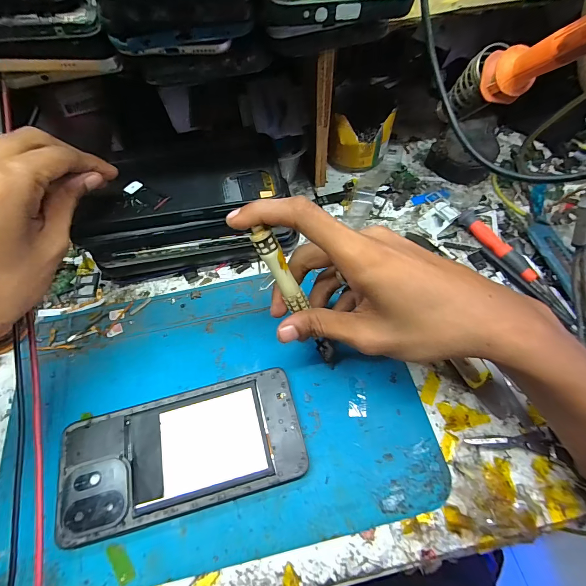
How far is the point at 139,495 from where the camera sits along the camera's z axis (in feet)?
0.70

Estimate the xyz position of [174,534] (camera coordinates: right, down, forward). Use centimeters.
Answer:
(-7.4, 15.2, 20.9)

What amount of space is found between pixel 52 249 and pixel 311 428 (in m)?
0.20

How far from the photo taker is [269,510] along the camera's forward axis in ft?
0.70

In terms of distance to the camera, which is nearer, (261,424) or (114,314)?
(261,424)

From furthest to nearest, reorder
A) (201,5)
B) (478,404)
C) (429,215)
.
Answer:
1. (429,215)
2. (478,404)
3. (201,5)

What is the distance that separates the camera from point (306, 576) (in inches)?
7.79

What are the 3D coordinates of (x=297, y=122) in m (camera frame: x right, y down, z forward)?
(0.004, -0.155, 0.302)

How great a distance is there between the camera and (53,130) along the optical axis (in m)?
0.30

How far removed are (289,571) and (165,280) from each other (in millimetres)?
236

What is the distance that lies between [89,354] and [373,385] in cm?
22.8

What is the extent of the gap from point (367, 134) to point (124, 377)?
0.31 meters

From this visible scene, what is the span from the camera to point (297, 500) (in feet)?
0.71

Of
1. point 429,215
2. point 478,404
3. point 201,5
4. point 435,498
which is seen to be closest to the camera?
point 201,5

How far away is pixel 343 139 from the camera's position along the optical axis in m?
0.32

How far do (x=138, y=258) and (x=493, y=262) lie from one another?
0.991 ft

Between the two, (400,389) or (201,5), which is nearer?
(201,5)

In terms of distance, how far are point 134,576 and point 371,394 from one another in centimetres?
18.7

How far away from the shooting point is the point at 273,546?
0.21 metres

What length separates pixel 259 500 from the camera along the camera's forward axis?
217 mm

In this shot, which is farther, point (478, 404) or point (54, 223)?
point (478, 404)

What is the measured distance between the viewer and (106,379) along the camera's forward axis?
261mm

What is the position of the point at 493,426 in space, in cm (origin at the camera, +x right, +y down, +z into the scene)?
(14.2, 9.5, 23.5)
